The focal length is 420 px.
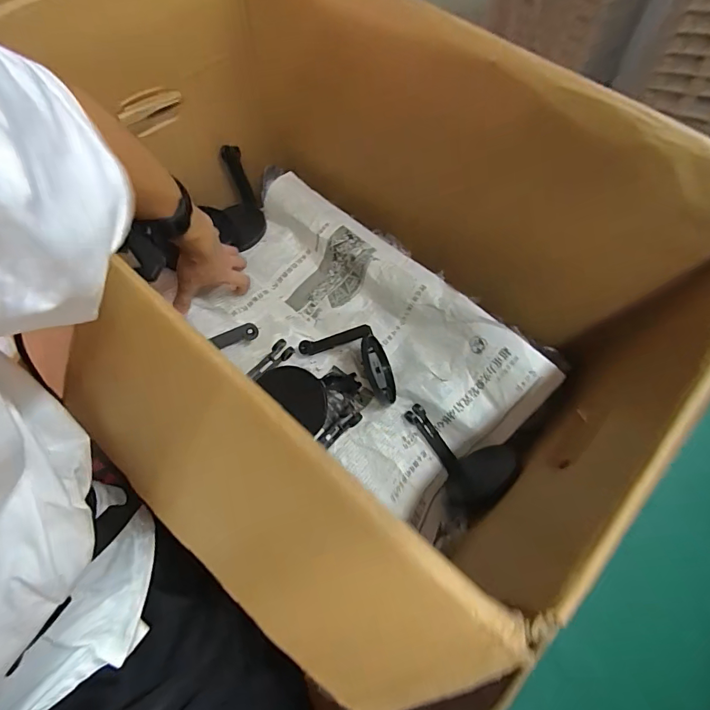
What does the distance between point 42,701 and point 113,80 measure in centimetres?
60.6

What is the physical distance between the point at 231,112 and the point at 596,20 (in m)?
1.111

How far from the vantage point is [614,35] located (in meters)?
1.134

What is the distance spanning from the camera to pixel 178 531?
12.93 inches

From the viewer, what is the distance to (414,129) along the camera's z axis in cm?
57.2

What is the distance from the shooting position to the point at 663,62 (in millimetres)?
1022

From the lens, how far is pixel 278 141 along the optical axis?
0.652 m

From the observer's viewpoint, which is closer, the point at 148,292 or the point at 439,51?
the point at 148,292

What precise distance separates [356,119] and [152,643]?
2.106 ft

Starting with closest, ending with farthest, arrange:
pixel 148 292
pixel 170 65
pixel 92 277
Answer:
pixel 92 277 < pixel 148 292 < pixel 170 65

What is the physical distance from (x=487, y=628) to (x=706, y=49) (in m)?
1.361

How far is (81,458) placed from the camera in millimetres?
327

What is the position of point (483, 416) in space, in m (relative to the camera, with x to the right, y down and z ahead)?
(0.176, 0.084, 0.569)

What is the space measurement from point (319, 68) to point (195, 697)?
2.282 ft

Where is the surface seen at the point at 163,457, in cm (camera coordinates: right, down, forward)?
(-14.6, 7.8, 32.1)

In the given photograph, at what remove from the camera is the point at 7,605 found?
279 mm

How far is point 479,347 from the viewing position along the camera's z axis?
56.5 centimetres

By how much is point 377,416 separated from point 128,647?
0.352 m

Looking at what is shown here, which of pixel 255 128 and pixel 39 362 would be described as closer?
pixel 39 362

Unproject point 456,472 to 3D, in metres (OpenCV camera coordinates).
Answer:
(0.141, 0.162, 0.574)

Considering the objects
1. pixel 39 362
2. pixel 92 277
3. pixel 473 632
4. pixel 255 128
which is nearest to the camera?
pixel 473 632

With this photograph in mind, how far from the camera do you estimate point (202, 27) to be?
501 millimetres

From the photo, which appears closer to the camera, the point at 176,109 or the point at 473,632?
the point at 473,632
